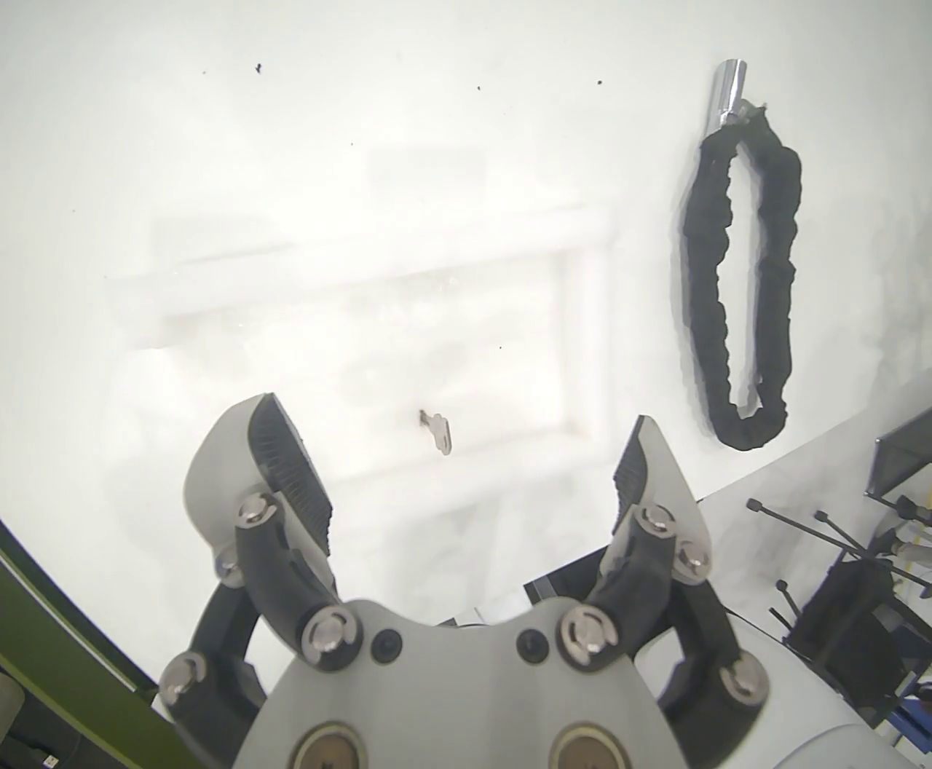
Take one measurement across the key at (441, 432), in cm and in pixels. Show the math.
True size ≈ 3.0 cm
Opposite edges: (425, 410), (451, 447)
Apparent size = √((451 - 425)² + (447 - 410)²) = 45 px
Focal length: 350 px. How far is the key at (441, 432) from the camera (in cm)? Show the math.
Depth = focal length × true size / apparent size = 350 × 3.0 / 45 = 23.3 cm
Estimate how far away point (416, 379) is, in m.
0.223
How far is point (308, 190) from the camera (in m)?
0.190
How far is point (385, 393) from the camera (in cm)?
22.1
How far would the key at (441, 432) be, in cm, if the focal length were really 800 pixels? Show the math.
Depth = focal length × true size / apparent size = 800 × 3.0 / 45 = 53.3 cm
